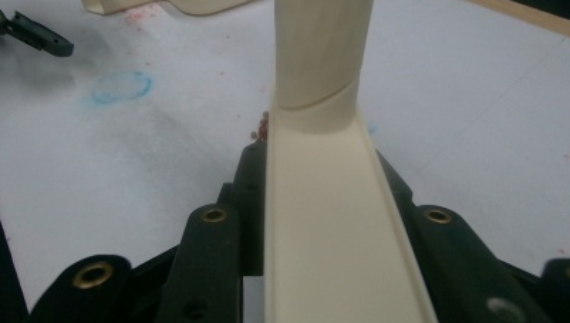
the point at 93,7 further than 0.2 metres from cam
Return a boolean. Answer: true
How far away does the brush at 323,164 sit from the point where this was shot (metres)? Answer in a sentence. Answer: The depth of the brush at 323,164 is 0.089 metres.
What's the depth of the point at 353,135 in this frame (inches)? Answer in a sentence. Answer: Looking through the camera, the point at 353,135 is about 3.8 inches away.
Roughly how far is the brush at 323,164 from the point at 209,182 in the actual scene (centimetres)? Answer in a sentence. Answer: The segment joining the brush at 323,164 and the point at 209,182 has a length of 12.6 centimetres.
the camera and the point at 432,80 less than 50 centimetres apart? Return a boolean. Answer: true
